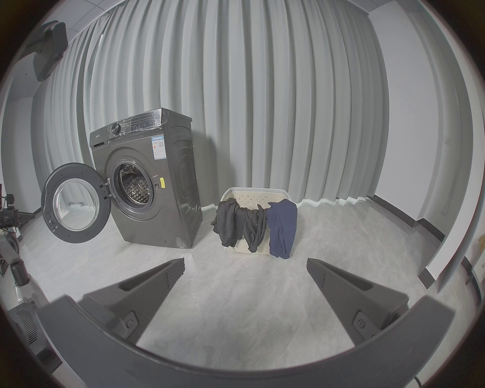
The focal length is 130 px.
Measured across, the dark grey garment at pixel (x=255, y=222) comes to 4 in.
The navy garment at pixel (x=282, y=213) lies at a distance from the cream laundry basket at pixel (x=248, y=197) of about 13 in.
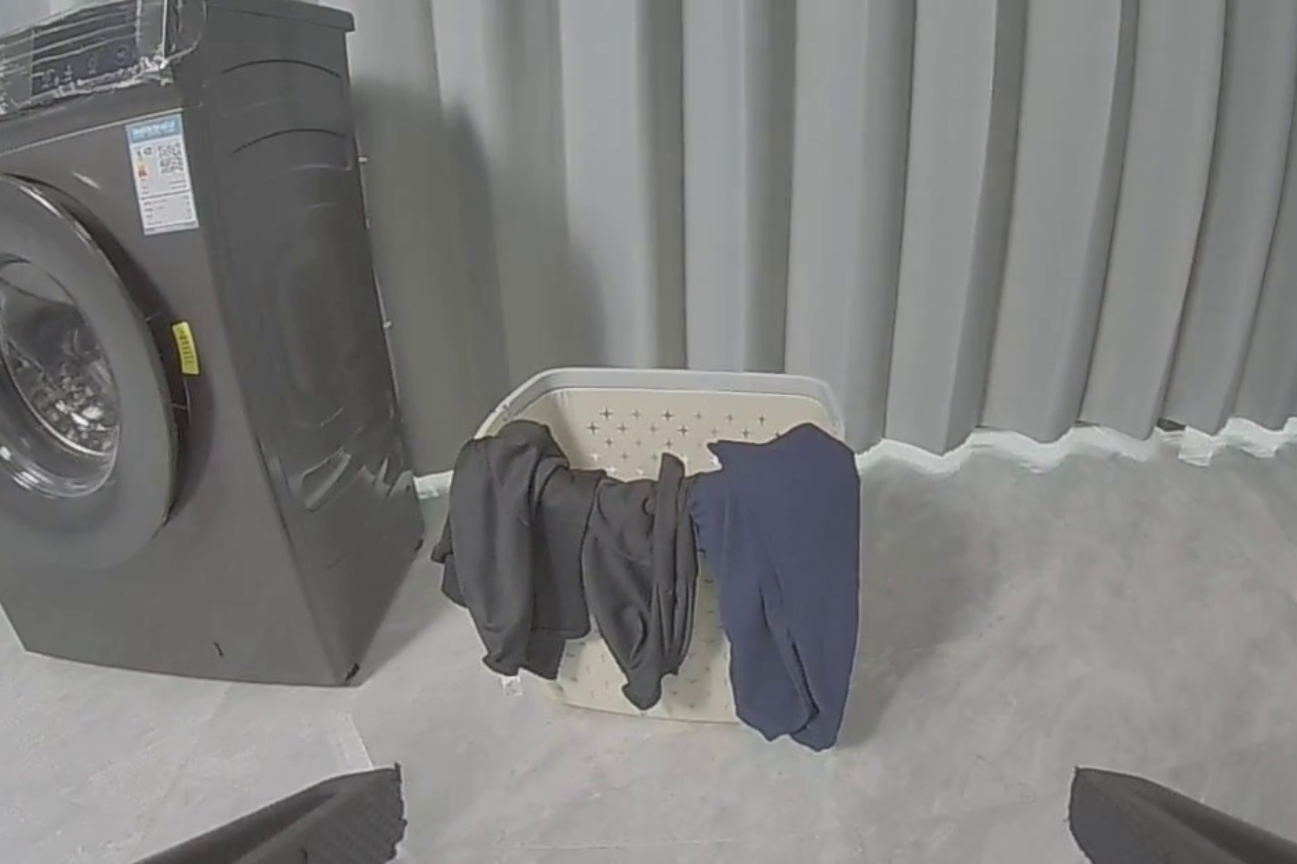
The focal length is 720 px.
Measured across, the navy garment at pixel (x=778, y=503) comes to 5 in.
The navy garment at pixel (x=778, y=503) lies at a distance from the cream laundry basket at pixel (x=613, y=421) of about 14 in.
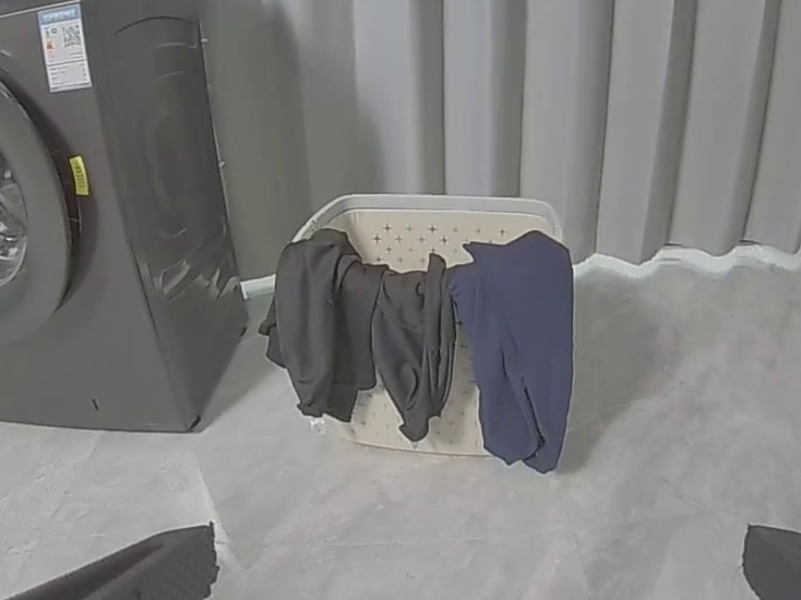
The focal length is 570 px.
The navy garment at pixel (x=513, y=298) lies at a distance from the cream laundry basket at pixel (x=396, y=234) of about 14 in.
